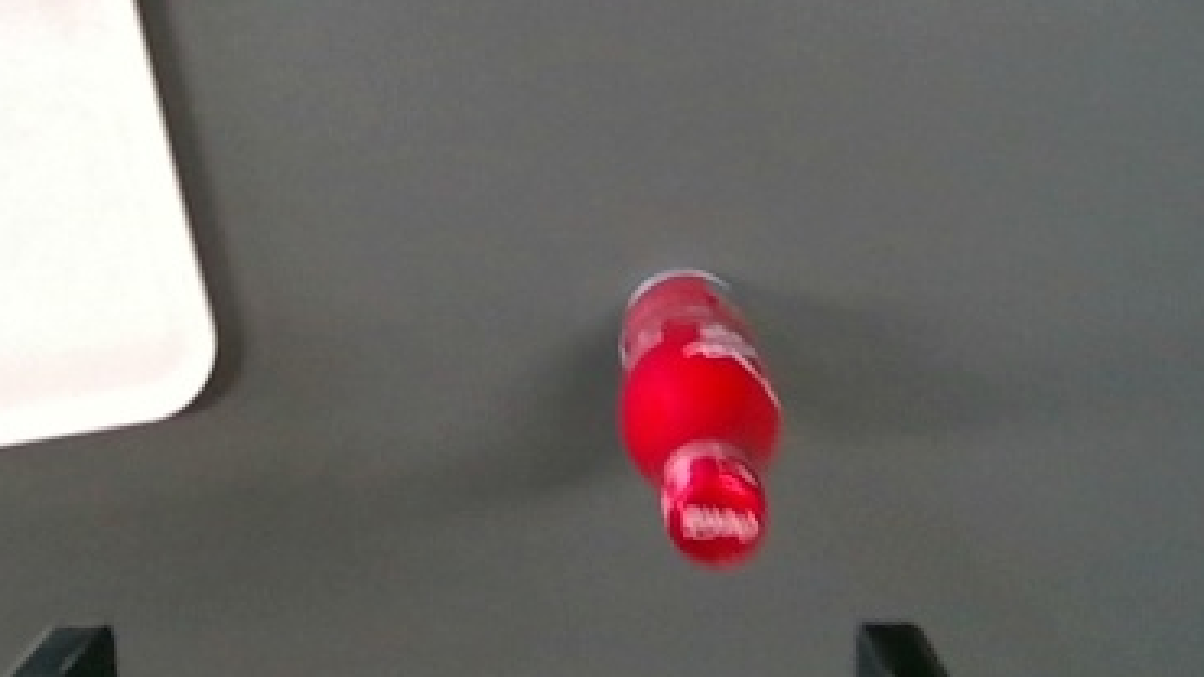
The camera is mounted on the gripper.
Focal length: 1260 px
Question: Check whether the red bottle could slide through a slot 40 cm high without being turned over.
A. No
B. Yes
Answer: B.

